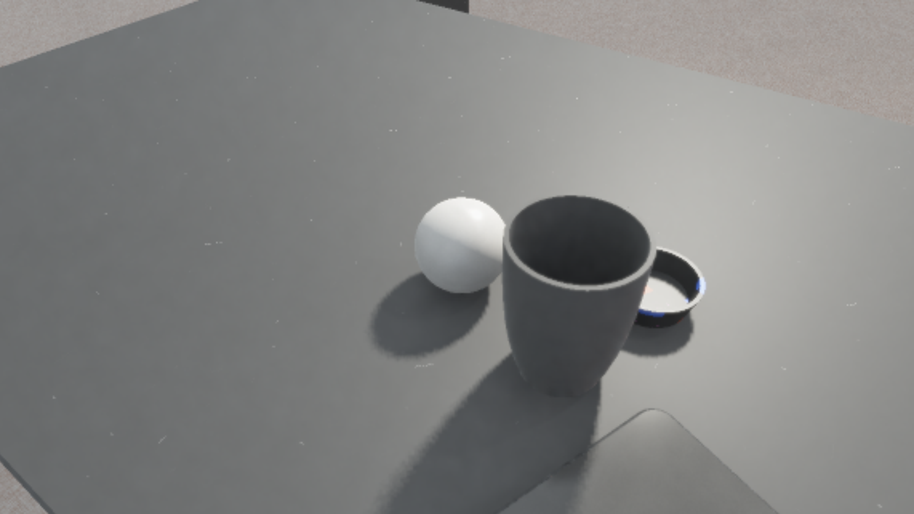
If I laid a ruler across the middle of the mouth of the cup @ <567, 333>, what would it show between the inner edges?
58mm

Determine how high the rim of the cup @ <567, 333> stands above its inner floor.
80mm

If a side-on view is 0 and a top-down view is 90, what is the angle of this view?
42°

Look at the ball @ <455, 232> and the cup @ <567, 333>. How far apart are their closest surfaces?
24mm

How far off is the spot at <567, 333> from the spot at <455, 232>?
91mm

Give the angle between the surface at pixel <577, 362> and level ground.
84°

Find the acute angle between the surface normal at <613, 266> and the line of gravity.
87°

